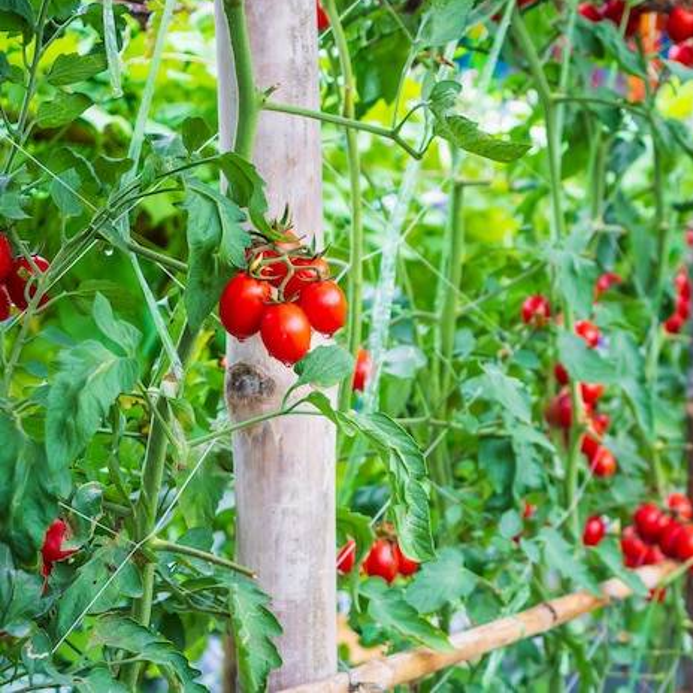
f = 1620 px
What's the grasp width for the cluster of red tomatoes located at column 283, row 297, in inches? 2.6 in
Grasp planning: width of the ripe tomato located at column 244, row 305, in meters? 0.033 m
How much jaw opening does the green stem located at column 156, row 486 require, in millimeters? 12 mm
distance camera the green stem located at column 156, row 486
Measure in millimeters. 928 mm
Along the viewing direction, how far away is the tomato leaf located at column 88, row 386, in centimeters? 82.0 cm
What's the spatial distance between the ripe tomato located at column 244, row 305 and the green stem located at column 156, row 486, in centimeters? 13.3 cm
